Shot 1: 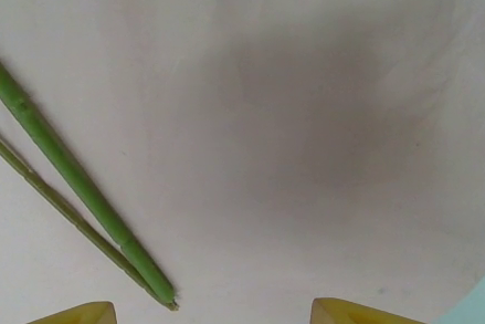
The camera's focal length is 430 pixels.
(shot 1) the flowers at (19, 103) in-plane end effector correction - left 6.2 cm / up 2.8 cm
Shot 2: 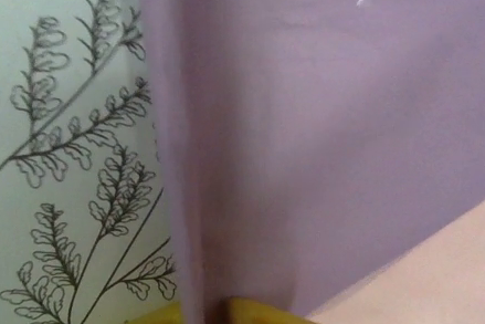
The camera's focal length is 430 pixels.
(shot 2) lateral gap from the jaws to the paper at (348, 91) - right 2.7 cm
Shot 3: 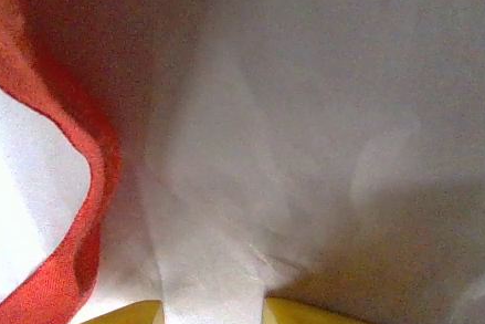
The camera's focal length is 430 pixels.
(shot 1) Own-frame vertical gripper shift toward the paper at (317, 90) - up
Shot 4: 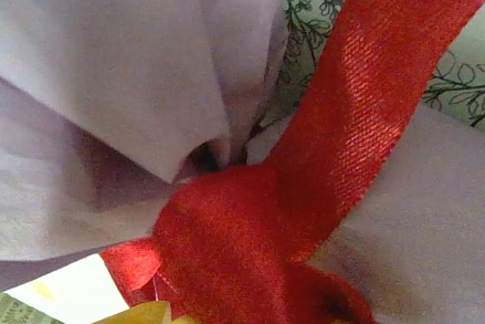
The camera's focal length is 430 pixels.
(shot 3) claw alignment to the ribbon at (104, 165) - left 2.1 cm / up 3.6 cm
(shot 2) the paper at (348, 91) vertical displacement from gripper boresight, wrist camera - up 4.6 cm
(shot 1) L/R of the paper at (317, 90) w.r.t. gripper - right
